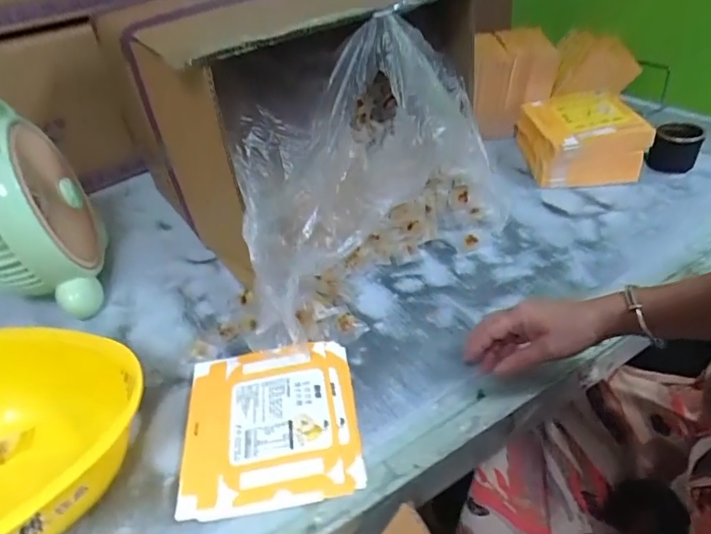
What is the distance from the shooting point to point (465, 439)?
450mm

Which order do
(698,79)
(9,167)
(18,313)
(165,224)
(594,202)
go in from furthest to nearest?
(698,79) > (165,224) > (594,202) > (18,313) > (9,167)

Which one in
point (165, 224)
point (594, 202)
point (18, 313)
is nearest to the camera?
point (18, 313)

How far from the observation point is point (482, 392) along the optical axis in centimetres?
48.7

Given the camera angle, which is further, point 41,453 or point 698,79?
point 698,79

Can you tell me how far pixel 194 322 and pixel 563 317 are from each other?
1.333ft

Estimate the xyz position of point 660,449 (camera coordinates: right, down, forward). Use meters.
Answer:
(0.288, 0.172, 0.488)

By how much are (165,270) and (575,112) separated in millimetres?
652

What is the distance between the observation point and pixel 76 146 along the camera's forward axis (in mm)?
866

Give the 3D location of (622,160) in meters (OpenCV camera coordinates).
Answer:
(0.383, -0.153, 0.739)

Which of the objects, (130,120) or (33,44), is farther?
(130,120)

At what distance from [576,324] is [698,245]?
1.006ft

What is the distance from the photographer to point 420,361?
20.63 inches

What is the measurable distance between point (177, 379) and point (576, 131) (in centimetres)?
64.4

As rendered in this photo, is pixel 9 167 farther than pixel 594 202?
No

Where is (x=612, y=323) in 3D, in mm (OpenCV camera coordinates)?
(217, 48, 436)

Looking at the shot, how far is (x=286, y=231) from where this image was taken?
56.4 centimetres

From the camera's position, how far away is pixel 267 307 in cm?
52.9

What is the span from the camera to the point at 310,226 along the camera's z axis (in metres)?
0.55

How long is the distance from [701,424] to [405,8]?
50.6 centimetres

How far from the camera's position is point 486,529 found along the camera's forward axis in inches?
22.96

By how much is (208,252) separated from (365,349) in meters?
0.30

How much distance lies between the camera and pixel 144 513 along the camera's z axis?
0.43m
